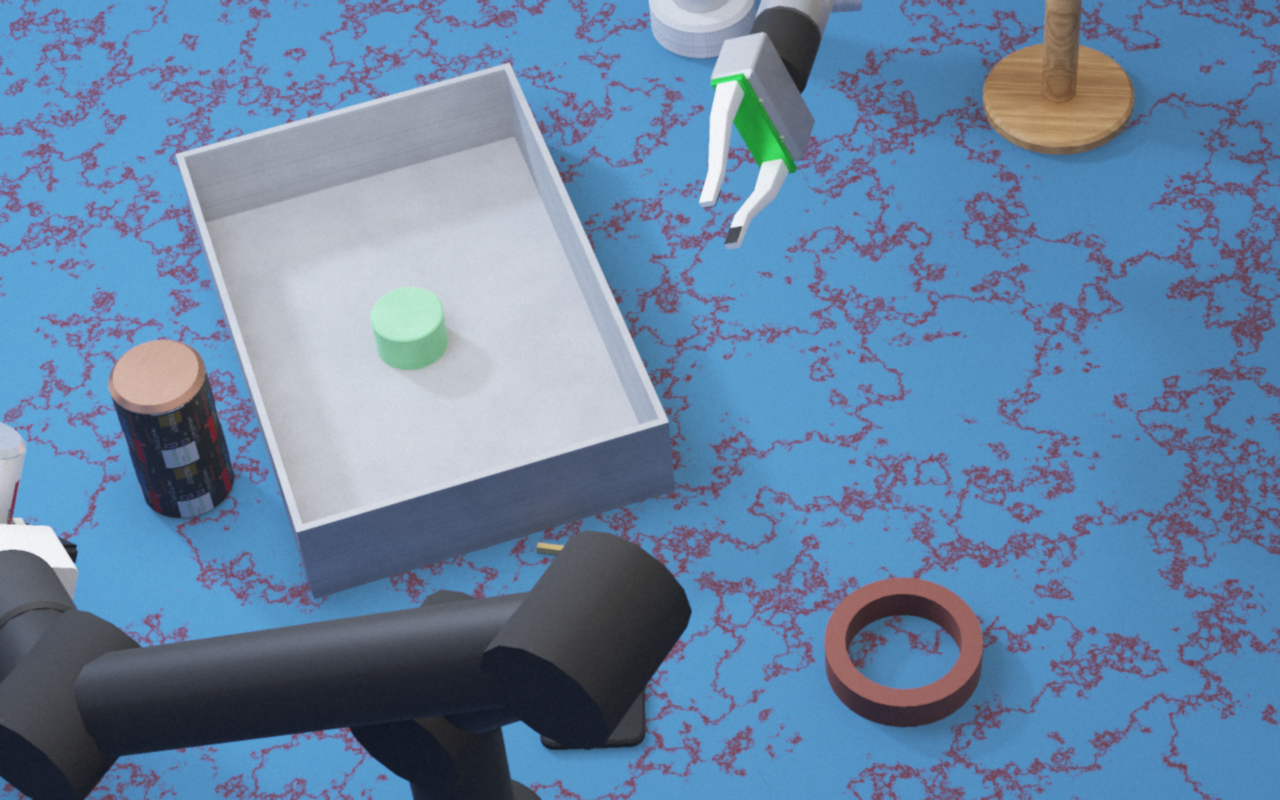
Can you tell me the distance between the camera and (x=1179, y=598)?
193.8cm

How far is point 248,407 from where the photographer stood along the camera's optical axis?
2.10m

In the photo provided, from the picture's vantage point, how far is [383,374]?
2110mm

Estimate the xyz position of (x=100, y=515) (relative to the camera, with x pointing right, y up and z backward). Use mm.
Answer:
(-379, -81, -2046)

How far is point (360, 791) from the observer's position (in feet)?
6.18

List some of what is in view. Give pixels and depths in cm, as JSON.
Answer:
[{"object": "cylinder", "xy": [409, 328], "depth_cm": 209.2}]

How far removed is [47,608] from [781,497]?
0.54 m

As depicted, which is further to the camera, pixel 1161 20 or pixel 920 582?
pixel 1161 20

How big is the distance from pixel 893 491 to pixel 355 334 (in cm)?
41.8

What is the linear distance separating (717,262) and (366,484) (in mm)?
320

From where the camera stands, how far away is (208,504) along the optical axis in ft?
6.67

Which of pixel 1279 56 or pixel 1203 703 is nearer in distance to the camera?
pixel 1203 703

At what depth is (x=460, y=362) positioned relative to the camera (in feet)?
6.93

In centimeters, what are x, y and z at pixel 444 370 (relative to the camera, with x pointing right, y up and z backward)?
(-14.1, 2.1, -210.8)

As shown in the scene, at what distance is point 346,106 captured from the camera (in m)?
2.30

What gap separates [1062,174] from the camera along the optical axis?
86.52 inches

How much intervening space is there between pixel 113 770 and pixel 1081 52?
92.7 cm

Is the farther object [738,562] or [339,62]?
[339,62]
